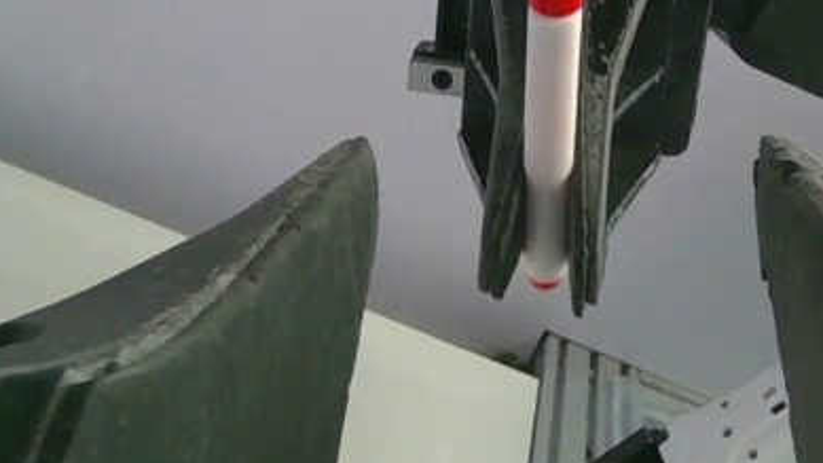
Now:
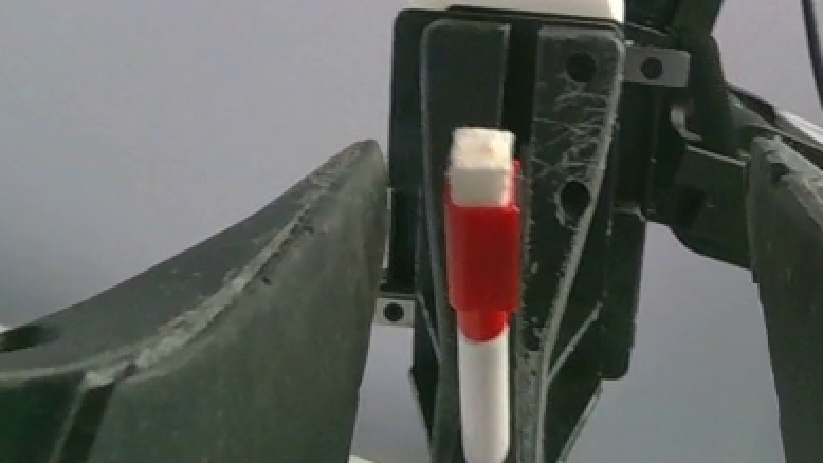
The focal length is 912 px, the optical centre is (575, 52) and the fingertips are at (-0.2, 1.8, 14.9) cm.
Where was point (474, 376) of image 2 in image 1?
[542, 62]
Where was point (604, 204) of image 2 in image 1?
out of view
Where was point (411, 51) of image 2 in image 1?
out of view
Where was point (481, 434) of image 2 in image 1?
[545, 137]
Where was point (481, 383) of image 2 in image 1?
[549, 73]
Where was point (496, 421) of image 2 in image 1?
[561, 124]
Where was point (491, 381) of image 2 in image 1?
[561, 72]
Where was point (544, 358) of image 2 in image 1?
[611, 86]
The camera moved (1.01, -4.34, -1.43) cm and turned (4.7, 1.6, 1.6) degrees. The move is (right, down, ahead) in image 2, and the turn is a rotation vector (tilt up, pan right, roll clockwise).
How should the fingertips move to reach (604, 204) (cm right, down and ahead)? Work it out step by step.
In image 1: out of view, so can't triangulate
Estimated depth ≈ 24.1 cm
Right of the camera = (x − centre x) × depth / focal length = (604 − 575) × 24.1 / 912 = 0.8 cm
Down from the camera = (y − centre y) × depth / focal length = (204 − 52) × 24.1 / 912 = 4.0 cm
Offset = (right, down, depth) − fingertips = (0.8, 4.0, 24.1) − (-0.2, 1.8, 14.9) = (1.0, 2.2, 9.2) cm
Would closing now pinch that exact spot? no
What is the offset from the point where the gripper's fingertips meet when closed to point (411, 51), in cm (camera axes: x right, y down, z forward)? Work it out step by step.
In image 1: out of view, so can't triangulate
Estimated depth ≈ 23.9 cm
Right of the camera = (x − centre x) × depth / focal length = (411 − 575) × 23.9 / 912 = -4.3 cm
Down from the camera = (y − centre y) × depth / focal length = (51 − 52) × 23.9 / 912 = 0.0 cm
Offset = (right, down, depth) − fingertips = (-4.3, 0.0, 23.9) − (-0.2, 1.8, 14.9) = (-4.1, -1.8, 9.0) cm
Would closing now pinch that exact spot? no
